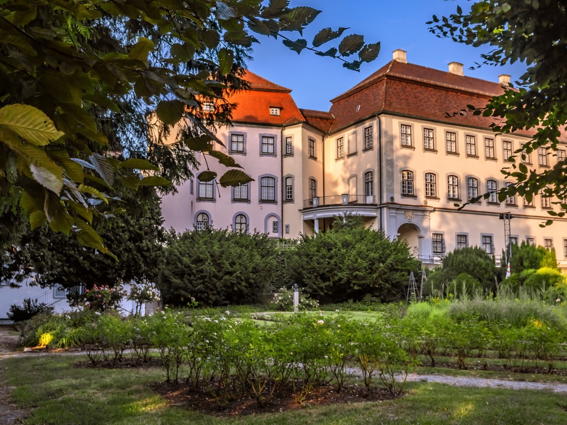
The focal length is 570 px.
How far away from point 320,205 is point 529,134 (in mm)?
18046

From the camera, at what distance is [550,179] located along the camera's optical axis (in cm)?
419

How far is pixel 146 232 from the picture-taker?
1838cm

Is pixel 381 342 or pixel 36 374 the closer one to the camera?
pixel 381 342

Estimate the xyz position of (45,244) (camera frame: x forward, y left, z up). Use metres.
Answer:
(9.63, 3.95, -0.53)

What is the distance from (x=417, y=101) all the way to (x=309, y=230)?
10.7 meters

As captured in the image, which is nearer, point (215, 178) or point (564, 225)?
point (215, 178)

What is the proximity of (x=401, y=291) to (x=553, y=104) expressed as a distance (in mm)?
21829

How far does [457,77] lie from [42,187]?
4300 cm

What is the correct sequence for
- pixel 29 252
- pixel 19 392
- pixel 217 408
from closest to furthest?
pixel 217 408 → pixel 19 392 → pixel 29 252

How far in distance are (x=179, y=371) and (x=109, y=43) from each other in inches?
189

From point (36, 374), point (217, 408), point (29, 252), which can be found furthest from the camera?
point (29, 252)

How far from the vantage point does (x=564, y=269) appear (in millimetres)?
33748

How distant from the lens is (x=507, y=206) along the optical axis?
38.1 m

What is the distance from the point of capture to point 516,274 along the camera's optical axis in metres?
22.0

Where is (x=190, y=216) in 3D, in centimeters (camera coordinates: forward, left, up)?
(3482, 563, -22)

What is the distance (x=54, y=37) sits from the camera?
167cm

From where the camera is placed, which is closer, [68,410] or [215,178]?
[215,178]

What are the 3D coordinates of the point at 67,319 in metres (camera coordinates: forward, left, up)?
(13.92, 5.19, -2.58)

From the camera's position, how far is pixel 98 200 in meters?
1.99

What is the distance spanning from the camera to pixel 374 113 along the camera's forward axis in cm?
3458

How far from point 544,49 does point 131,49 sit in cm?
336

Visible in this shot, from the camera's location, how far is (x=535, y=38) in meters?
3.88
